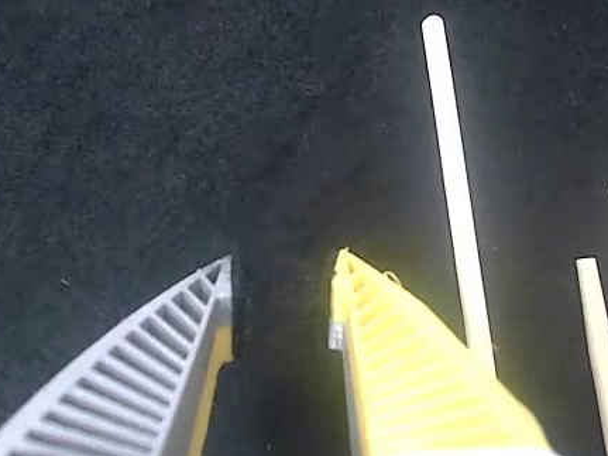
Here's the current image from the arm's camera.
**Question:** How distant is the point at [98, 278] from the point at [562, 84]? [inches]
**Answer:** Estimated: 5.5 in.

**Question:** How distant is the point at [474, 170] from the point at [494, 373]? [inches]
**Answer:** Estimated: 2.1 in.

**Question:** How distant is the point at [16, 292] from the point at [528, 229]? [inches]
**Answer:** Estimated: 5.2 in.

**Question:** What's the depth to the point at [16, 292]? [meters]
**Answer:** The camera is 0.158 m from the point at [16, 292].

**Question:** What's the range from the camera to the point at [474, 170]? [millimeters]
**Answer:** Roughly 175 mm.

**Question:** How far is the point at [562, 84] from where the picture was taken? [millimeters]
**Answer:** That's 183 mm.

